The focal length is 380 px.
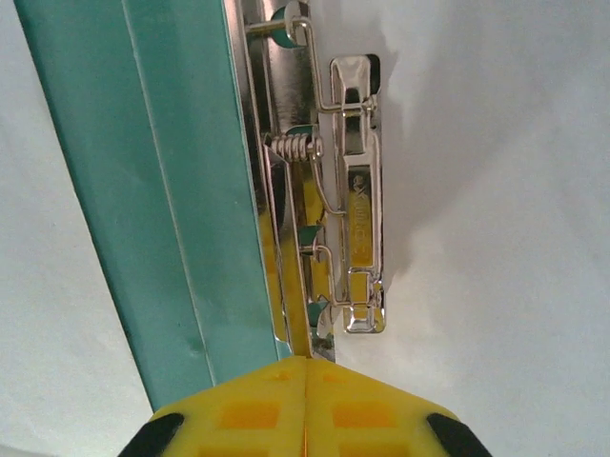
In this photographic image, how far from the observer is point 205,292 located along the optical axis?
3.70 inches

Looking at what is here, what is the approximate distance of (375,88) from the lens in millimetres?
75

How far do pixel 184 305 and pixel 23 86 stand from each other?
0.199ft

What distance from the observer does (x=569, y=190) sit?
8.9cm

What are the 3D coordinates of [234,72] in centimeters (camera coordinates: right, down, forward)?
(-1.3, -3.0, 7.2)

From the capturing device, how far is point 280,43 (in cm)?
7.1

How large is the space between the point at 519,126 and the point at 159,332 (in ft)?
0.335

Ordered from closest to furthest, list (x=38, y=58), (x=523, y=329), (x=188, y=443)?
(x=188, y=443), (x=38, y=58), (x=523, y=329)

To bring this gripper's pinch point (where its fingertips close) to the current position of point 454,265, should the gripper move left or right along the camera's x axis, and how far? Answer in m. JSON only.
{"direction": "right", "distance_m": 0.037}

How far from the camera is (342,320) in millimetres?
95

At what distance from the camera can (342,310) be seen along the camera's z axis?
0.094 meters

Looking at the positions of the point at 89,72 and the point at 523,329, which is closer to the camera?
the point at 89,72

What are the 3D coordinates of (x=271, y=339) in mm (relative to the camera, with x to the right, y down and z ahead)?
(-9, 28, 98)

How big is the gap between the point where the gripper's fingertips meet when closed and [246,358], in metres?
0.018

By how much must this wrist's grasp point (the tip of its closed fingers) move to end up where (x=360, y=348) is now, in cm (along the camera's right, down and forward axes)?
(1.4, -0.4, 0.8)

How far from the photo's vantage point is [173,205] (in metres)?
0.086

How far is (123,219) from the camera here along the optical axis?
0.088 m

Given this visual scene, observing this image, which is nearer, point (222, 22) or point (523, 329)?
point (222, 22)

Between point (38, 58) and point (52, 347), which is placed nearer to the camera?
point (38, 58)

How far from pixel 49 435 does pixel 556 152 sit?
0.162 m

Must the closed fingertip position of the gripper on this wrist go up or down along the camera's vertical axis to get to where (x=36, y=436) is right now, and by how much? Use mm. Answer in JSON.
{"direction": "down", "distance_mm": 27}

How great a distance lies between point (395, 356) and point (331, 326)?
2.4 cm

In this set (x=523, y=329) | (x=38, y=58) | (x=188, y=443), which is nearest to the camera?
(x=188, y=443)

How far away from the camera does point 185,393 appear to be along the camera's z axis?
0.106 m

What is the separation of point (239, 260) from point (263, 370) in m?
0.026

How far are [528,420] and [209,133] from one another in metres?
0.123

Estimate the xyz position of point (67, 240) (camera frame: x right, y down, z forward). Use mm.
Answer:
(-59, 2, 92)
